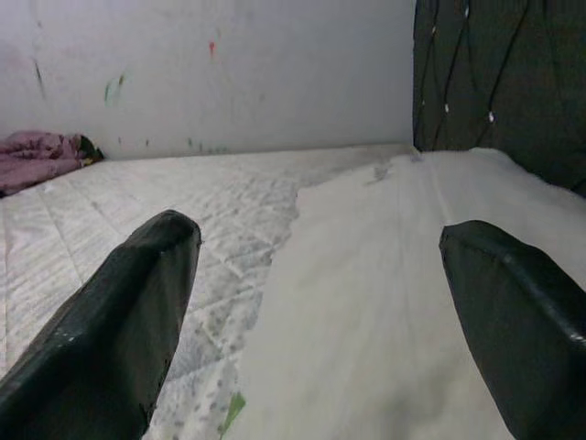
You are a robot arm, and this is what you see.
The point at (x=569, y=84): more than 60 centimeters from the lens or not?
No.
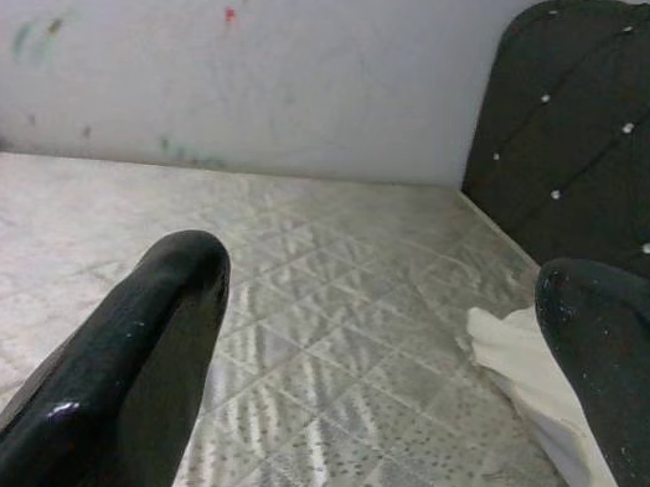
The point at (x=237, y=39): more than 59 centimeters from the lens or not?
Yes.
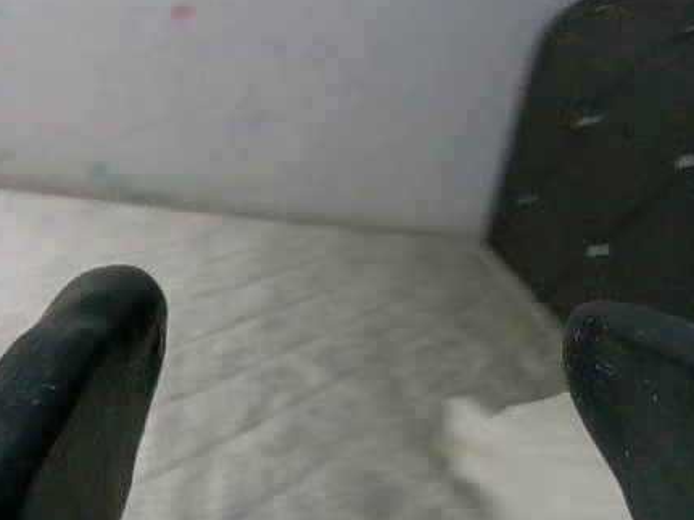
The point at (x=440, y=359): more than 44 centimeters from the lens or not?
Yes.
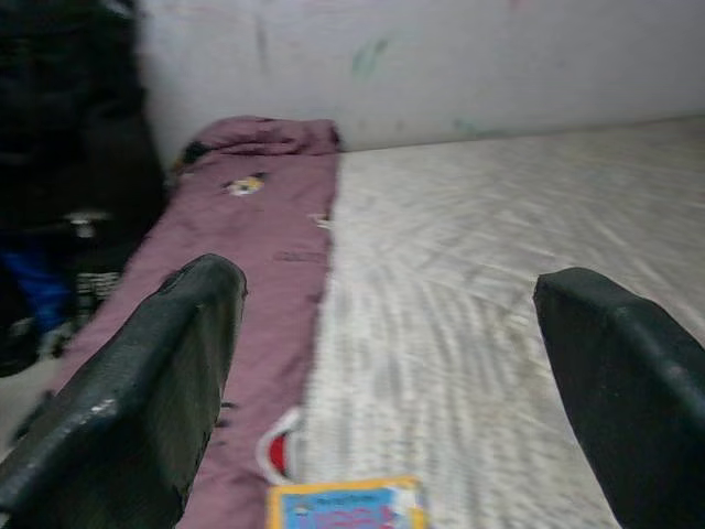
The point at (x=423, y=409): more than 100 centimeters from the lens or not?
No.
